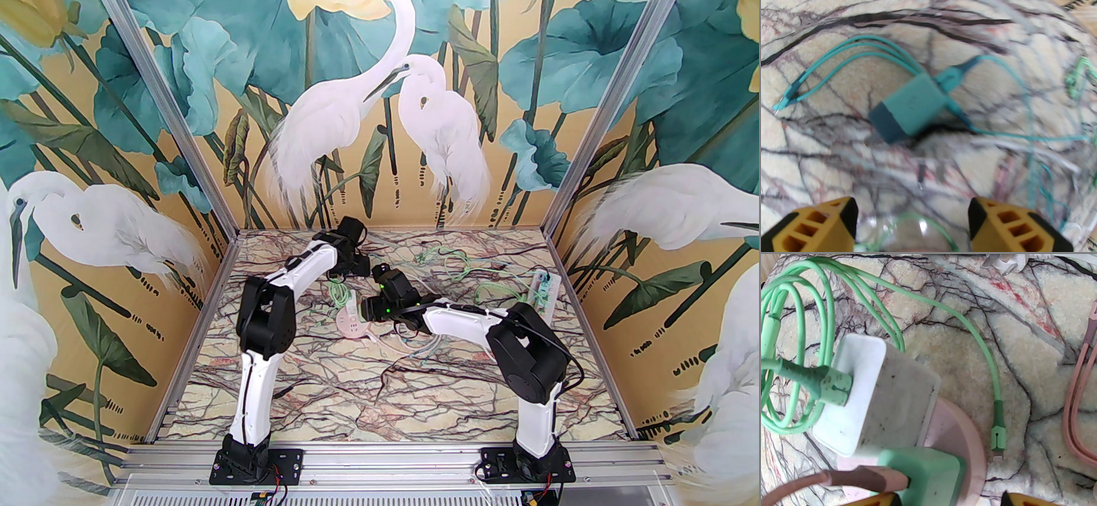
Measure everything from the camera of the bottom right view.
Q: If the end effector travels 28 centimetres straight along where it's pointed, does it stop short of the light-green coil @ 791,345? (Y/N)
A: N
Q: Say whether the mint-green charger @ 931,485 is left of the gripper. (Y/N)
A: Y
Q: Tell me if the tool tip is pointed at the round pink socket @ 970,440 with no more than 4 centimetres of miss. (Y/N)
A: Y
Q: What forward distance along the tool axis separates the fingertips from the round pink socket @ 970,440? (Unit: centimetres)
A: Close to 4.5 centimetres.
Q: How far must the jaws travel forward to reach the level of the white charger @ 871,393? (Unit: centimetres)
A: Something like 2.7 centimetres.
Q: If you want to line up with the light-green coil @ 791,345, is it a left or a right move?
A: The light-green coil @ 791,345? left.
